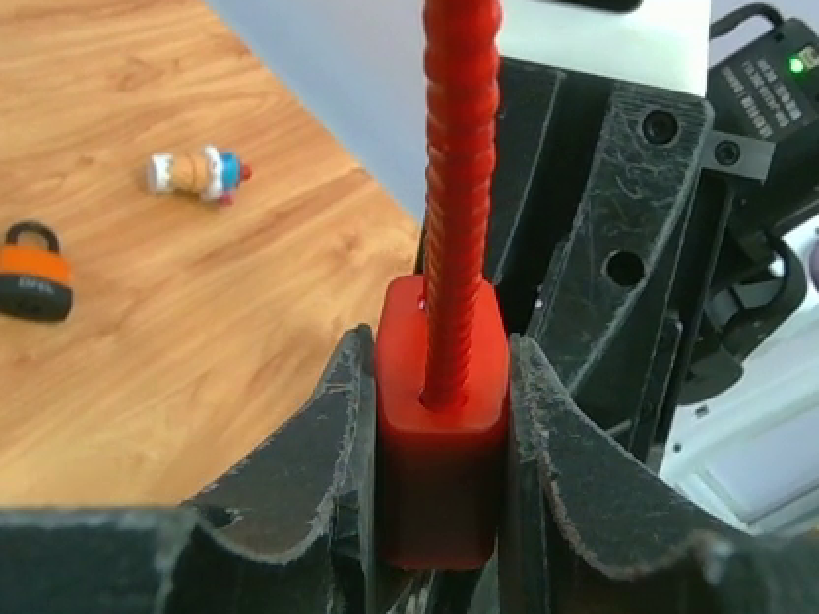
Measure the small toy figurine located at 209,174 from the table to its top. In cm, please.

3.9 cm

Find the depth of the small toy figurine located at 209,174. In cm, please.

65.3 cm

